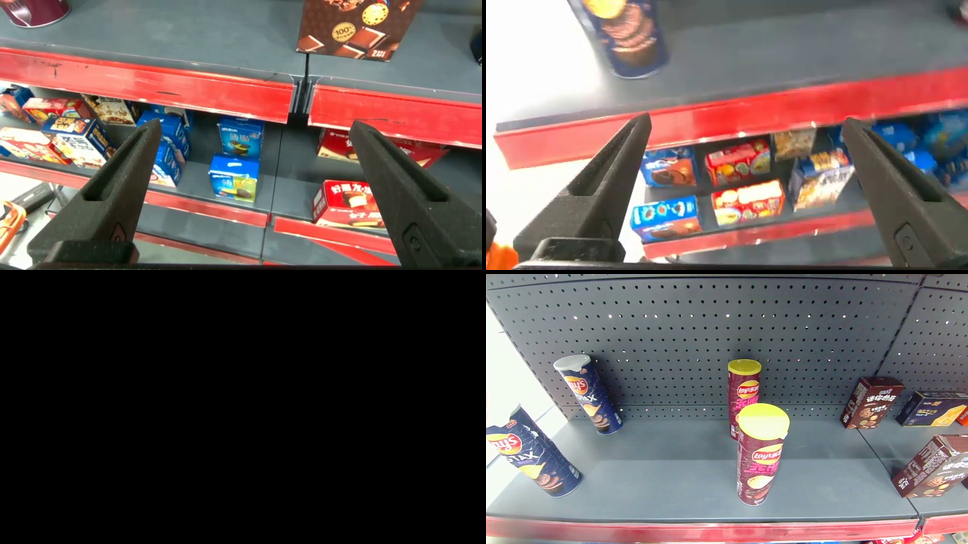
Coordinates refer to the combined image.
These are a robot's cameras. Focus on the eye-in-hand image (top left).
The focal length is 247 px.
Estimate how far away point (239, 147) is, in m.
0.604
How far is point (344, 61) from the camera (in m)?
0.234
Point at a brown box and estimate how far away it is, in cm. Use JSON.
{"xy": [354, 27], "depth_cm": 21.0}
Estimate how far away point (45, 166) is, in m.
0.660
